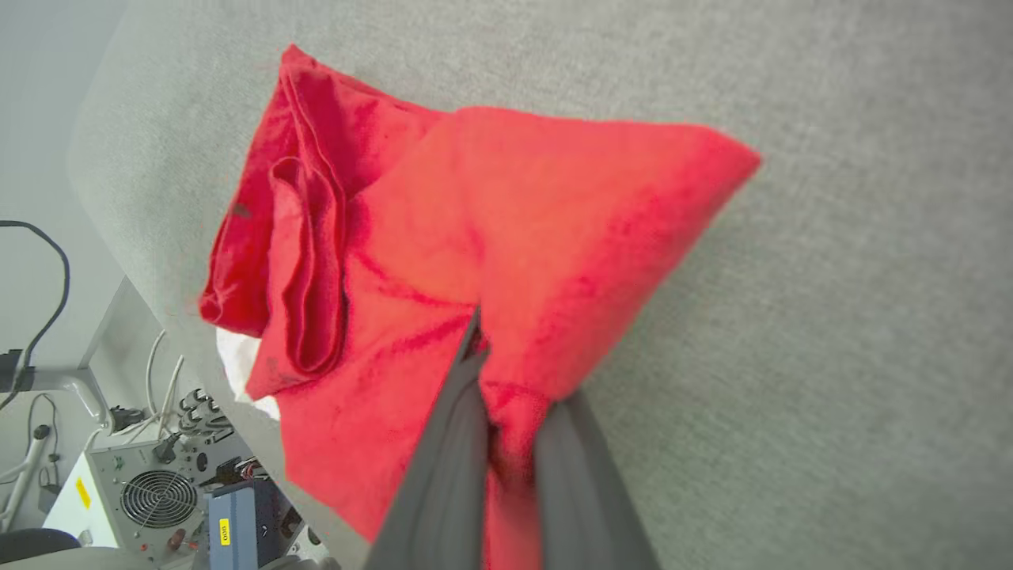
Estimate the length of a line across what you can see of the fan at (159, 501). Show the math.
True size ≈ 10.0 cm
Edges: (159, 469), (159, 528)
Size in pixels = 528 - 469 = 59 px
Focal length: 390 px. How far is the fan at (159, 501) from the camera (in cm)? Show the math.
Distance from the camera = focal length * true size / size in pixels = 390 * 10.0 / 59 = 66.1 cm
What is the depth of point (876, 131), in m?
0.122
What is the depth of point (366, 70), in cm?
21.4
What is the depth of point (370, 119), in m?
0.177
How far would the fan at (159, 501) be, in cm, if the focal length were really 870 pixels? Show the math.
Distance from the camera = focal length * true size / size in pixels = 870 * 10.0 / 59 = 147.5 cm
